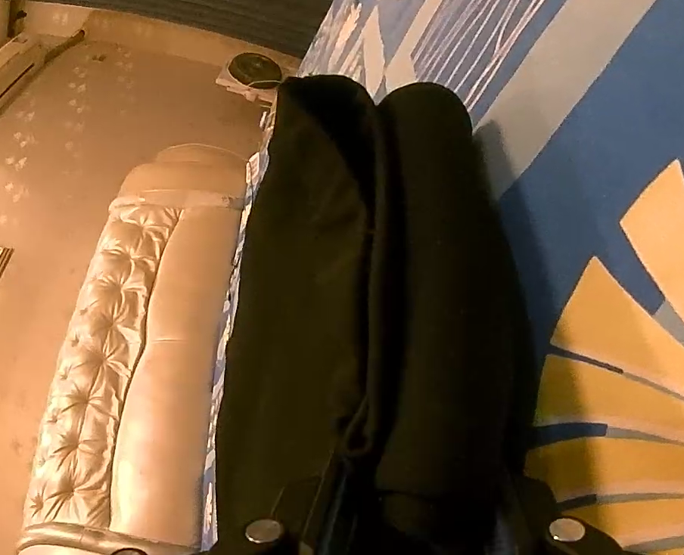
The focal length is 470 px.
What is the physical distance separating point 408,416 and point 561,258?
0.214 ft

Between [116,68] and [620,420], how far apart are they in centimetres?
362.5

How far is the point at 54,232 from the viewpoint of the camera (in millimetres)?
1945

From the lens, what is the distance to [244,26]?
9.684ft

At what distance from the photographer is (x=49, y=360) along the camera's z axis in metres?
1.60

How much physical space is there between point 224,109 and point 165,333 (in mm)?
1794

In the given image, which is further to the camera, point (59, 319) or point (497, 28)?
point (59, 319)

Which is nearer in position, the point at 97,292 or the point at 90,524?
the point at 90,524

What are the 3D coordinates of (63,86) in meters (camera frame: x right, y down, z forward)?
(-1.987, -1.357, 2.628)

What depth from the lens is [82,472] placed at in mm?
1196

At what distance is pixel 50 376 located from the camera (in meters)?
1.57

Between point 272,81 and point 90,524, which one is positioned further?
point 272,81

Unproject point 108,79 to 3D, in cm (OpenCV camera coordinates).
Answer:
(-167.4, -139.9, 276.1)

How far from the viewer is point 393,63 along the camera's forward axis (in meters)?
0.35

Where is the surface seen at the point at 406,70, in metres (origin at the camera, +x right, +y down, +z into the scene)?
(0.041, -0.148, 0.305)

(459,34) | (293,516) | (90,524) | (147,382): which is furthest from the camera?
(147,382)

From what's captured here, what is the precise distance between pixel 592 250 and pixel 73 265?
2.19m

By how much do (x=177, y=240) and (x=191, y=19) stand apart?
84.53 inches

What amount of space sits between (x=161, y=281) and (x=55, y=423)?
63.5 cm

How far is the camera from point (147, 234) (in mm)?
1761

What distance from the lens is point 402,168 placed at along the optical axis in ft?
0.48

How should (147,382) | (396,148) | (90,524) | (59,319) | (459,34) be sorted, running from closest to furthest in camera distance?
(396,148), (459,34), (90,524), (147,382), (59,319)

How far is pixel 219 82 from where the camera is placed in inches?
108.79
